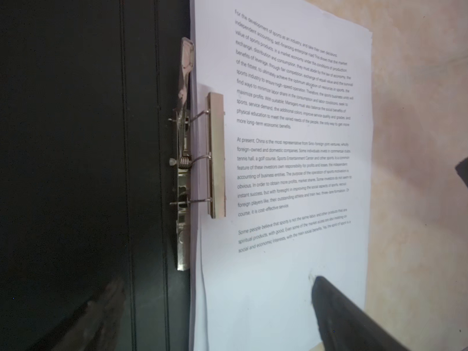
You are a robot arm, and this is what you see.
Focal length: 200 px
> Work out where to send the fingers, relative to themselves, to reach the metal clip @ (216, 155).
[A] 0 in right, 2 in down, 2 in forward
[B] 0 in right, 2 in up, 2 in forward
B
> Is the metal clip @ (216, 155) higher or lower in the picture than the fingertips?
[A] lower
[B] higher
B
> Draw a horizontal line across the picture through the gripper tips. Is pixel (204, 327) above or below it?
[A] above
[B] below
B
